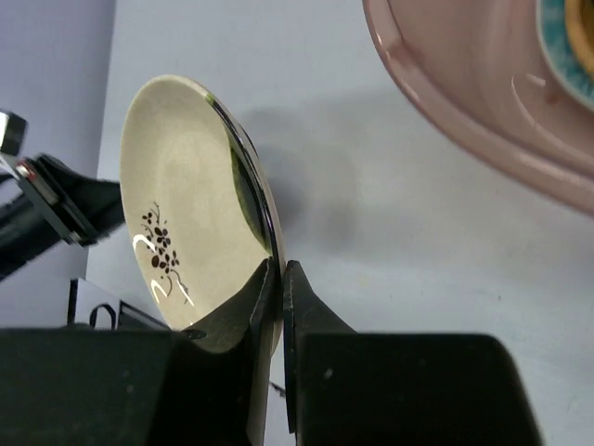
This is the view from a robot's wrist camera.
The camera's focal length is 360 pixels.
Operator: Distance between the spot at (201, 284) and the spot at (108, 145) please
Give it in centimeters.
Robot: About 63.0 cm.
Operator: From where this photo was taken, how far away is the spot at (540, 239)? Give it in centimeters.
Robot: That's 26.0 cm.
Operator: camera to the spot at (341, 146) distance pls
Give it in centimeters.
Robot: Estimated at 37.3 cm.
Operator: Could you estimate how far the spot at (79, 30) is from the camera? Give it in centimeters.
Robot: The spot at (79, 30) sits about 73.1 cm away.
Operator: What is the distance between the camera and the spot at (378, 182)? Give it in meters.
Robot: 0.345 m, roughly.
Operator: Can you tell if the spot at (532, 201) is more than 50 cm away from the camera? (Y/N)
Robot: N
